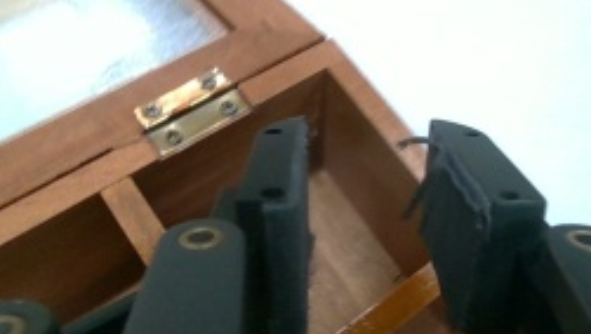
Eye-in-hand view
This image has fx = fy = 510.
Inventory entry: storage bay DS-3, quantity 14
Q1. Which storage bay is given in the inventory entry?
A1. The storage bay is DS-3.

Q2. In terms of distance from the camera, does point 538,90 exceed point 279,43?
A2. Yes

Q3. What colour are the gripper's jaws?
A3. The gripper's jaws are black.

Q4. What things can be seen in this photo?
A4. There is an open wooden box with compartments, a lid with a clear shiny panel, a metal hinge, and the jaws of a gripper.

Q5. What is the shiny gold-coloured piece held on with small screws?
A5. It is a hinge.

